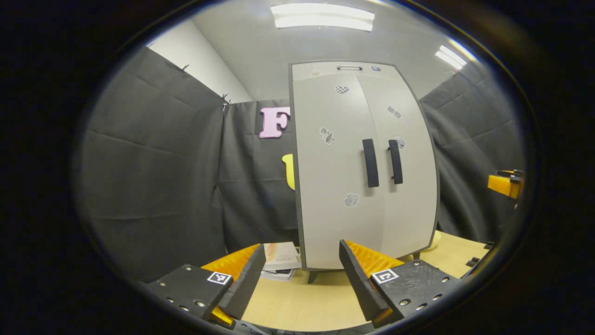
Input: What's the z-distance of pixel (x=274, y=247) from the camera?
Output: 79.3 cm.
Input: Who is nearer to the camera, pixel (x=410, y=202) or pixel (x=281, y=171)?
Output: Pixel (x=410, y=202).
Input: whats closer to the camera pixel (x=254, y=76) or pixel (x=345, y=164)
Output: Pixel (x=345, y=164).
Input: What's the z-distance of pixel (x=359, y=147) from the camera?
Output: 44.1 cm.
